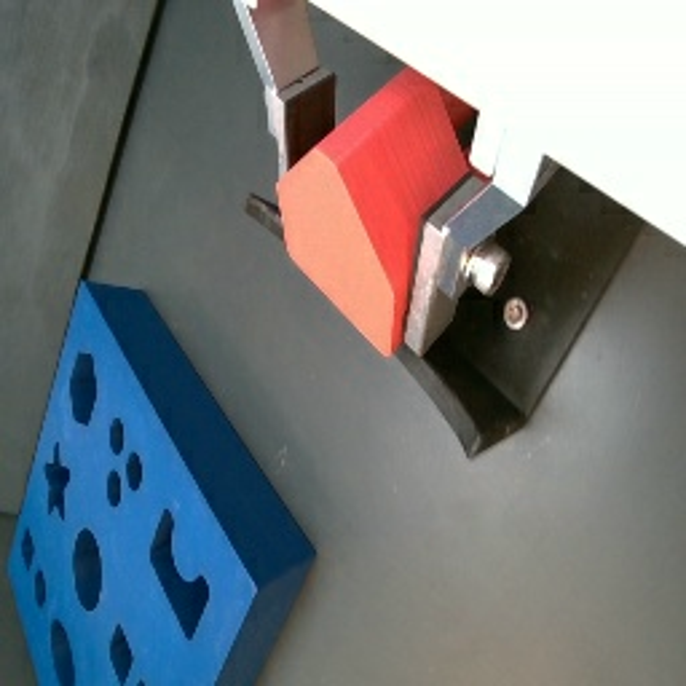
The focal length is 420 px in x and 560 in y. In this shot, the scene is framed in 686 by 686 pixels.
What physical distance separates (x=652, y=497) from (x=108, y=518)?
0.996 feet

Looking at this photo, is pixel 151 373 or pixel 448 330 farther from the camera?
pixel 151 373

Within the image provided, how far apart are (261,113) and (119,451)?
197 millimetres

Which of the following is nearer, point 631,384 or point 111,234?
point 631,384

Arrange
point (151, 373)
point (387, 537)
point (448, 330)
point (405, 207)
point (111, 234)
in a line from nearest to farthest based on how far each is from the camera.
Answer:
point (405, 207)
point (448, 330)
point (387, 537)
point (151, 373)
point (111, 234)

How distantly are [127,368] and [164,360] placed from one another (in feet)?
0.095

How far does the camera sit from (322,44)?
0.253 metres

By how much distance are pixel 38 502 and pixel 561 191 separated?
1.342ft

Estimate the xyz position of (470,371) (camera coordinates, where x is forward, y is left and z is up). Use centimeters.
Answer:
(17.9, -5.8, -0.8)

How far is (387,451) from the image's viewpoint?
0.221 m

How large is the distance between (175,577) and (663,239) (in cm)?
27.7

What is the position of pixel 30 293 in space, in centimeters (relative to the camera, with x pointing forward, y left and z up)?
(40.4, 29.6, 3.8)

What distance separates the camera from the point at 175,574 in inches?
10.03

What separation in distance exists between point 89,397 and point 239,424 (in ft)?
0.450

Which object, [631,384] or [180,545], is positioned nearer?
[631,384]

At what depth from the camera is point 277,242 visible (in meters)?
0.270

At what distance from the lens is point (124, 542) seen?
270mm

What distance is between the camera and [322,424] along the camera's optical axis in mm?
245

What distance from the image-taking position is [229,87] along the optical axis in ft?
0.988

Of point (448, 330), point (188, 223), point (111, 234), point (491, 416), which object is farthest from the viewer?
point (111, 234)

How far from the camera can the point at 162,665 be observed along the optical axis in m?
0.244

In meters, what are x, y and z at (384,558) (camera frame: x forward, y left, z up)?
(0.220, -0.026, -0.084)

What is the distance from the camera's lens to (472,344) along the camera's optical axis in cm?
19.0
